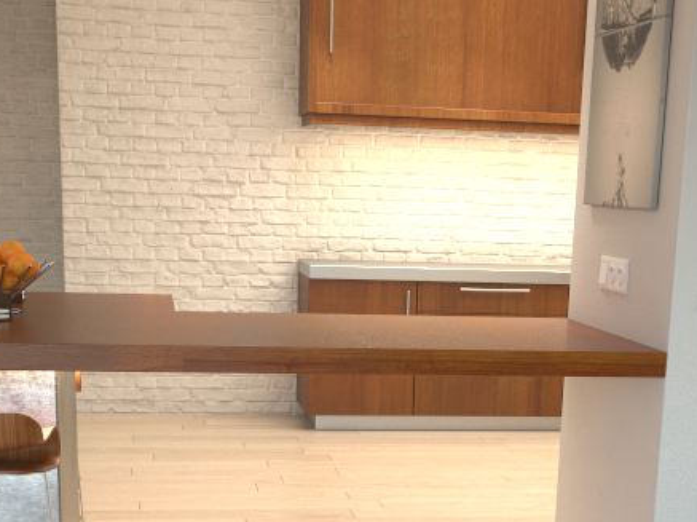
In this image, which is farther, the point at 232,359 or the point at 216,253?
the point at 216,253

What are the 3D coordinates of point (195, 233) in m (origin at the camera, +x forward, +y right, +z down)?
(8.23, -0.87, -0.14)

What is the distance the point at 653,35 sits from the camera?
4183 millimetres

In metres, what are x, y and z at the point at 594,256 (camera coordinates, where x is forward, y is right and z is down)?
(4.70, 0.82, -0.01)

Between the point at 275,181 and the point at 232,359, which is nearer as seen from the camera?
the point at 232,359

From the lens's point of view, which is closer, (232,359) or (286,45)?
(232,359)

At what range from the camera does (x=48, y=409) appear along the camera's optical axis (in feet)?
13.4

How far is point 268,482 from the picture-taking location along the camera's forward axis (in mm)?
6398

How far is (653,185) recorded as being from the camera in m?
4.12

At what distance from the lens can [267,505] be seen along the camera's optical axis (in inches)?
234

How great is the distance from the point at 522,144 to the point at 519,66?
571 mm

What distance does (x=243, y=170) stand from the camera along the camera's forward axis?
8.25m

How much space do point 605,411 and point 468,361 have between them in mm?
807

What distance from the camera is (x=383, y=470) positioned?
6763 mm

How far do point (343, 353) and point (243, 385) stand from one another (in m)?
4.53

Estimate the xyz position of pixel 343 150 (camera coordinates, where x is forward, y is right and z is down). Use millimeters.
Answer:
(8330, -22, -608)

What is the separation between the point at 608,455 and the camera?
14.6 feet

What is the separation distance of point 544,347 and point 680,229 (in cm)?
50

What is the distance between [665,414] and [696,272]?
1.34ft

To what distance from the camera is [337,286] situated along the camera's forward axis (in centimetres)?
776

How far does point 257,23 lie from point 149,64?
0.65 meters
